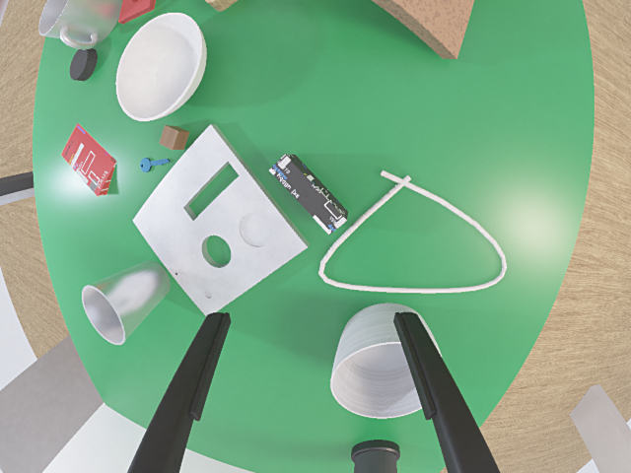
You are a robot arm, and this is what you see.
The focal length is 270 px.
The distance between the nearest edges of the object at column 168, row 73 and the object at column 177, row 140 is 11 mm.
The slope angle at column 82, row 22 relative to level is 87 deg.
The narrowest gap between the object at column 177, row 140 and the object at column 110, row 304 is 155 mm.
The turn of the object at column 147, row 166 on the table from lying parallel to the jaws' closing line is 11 deg.
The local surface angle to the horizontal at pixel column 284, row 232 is 0 deg.
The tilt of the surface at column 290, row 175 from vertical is 90 deg.
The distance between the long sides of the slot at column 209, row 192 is 20 mm.
